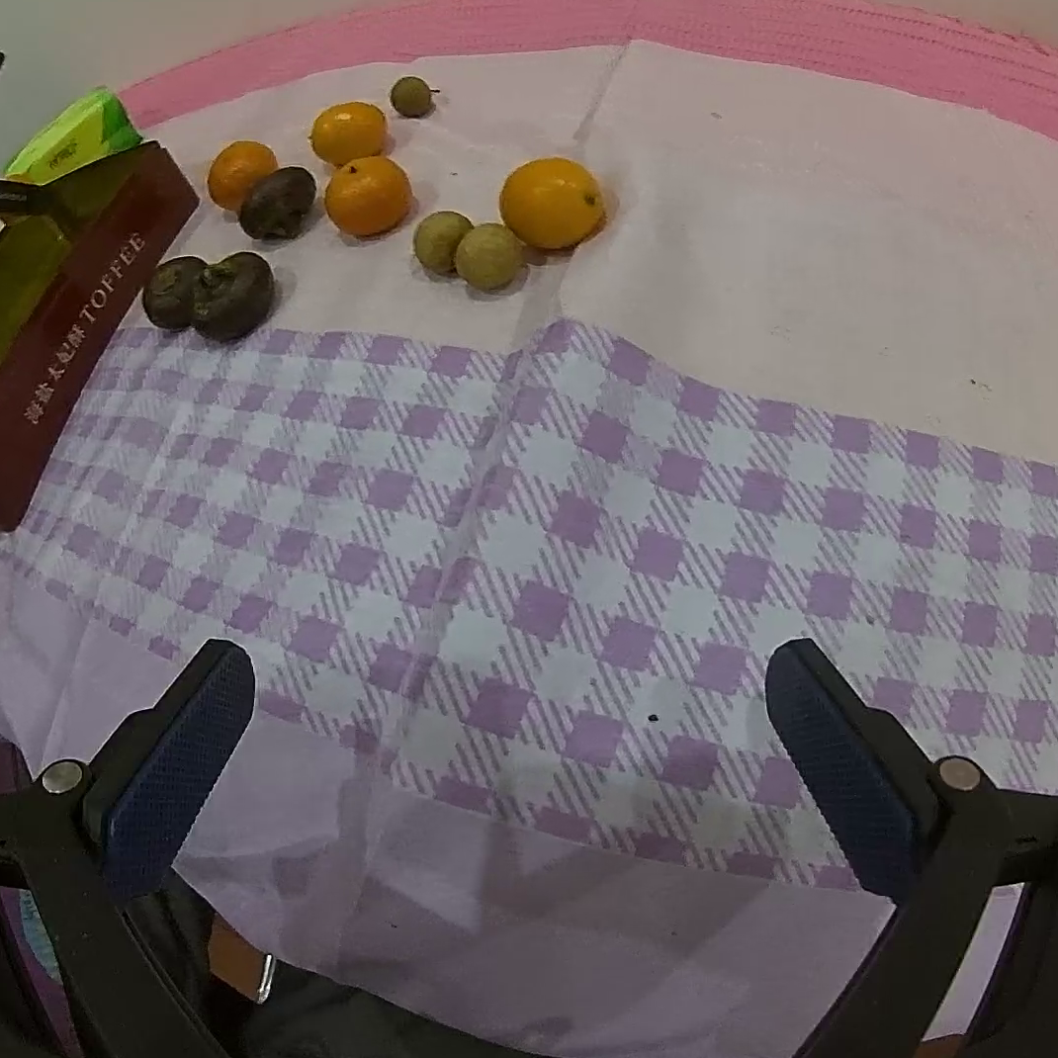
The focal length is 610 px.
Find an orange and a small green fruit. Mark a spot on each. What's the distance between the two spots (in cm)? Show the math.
Orange: at (549, 200), depth ≈ 20.0 cm
Small green fruit: at (488, 258), depth ≈ 20.7 cm
Gap in the image plane ≈ 2.9 cm
Depth gap = 20.7 − 20.0 = 0.7 cm
Straight-line distance = √(gap in the image plane² + depth gap²) = √(2.9² + 0.7²) = 3.0 cm
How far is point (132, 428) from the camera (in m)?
0.230
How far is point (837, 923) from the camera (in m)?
0.104
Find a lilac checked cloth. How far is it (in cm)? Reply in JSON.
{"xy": [526, 579], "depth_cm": 15.0}
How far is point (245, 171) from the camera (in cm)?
27.2
